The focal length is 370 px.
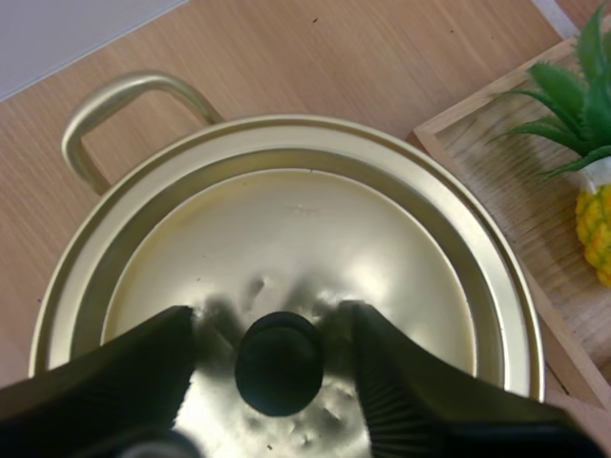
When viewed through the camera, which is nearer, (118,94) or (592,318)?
(118,94)

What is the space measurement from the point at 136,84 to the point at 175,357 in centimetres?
8.9

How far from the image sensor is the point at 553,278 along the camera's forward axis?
19.6cm

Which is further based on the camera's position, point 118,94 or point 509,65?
point 509,65

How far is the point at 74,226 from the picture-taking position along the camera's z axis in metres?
0.21

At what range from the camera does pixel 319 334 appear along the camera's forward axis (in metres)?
0.12

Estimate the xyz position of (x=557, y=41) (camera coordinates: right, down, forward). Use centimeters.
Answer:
(15.1, -11.6, 22.7)

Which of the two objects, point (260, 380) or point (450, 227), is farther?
point (450, 227)

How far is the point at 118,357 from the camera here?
87 millimetres

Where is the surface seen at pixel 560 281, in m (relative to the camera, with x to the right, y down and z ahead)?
(0.132, 0.028, 0.195)

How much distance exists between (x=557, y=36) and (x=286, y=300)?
9.35 inches

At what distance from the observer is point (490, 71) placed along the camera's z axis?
224 mm

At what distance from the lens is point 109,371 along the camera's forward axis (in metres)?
0.08

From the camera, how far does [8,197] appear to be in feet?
0.69

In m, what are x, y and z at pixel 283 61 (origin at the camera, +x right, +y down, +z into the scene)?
(-0.018, -0.102, 0.225)

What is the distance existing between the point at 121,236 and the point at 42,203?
118 millimetres

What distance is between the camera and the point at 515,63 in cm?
22.5

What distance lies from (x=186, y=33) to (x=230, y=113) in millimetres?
60

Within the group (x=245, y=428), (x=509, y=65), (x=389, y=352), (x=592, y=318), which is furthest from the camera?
(x=509, y=65)

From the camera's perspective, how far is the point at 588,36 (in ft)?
0.49

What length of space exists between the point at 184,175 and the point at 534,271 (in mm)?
181

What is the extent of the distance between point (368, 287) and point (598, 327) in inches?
5.78

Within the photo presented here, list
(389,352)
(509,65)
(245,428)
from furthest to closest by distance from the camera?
1. (509,65)
2. (245,428)
3. (389,352)
